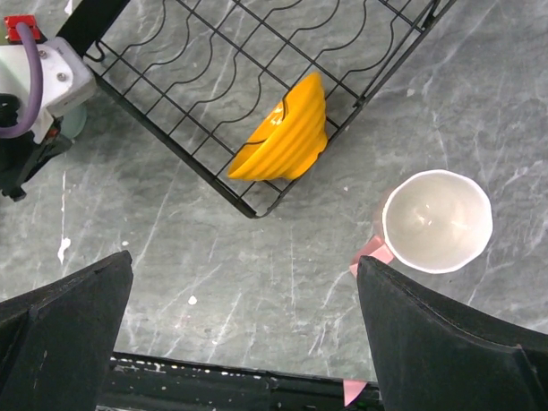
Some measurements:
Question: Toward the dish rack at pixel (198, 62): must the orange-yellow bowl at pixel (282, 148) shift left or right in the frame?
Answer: left

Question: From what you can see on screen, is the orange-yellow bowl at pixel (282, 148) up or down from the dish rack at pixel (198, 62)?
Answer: down

